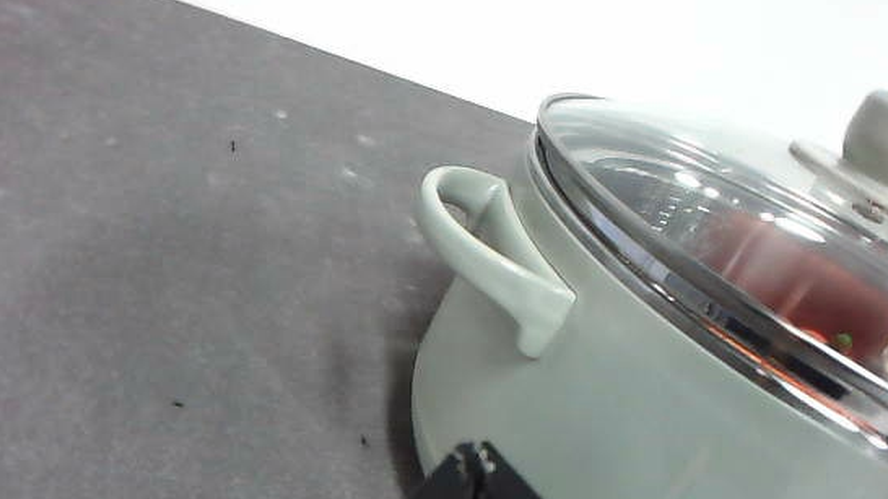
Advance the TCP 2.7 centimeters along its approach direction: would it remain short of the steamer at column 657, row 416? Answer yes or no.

Yes.

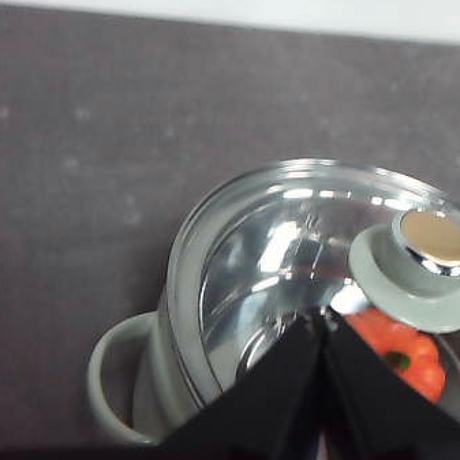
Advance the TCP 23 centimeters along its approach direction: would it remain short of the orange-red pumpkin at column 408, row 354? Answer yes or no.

No.

